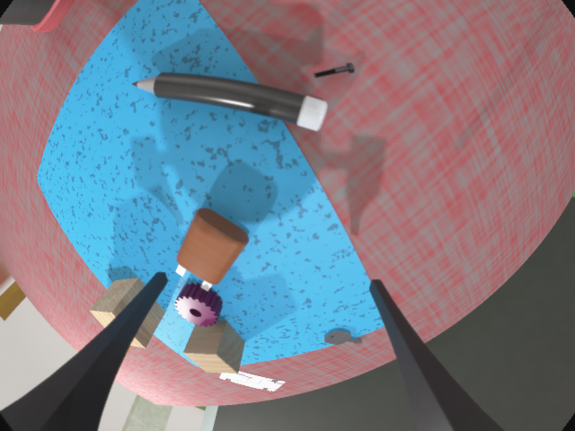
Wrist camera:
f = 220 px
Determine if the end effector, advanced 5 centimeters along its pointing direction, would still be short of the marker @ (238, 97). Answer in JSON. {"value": false}
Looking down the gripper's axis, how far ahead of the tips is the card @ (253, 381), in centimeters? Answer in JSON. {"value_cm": 5.7}
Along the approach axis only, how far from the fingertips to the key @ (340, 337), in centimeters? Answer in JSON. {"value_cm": 4.0}
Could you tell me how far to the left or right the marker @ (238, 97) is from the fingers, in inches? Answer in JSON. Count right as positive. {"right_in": -0.4}
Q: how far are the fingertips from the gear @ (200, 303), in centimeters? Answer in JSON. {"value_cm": 7.6}
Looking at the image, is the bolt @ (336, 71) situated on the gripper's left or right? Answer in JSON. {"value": "right"}
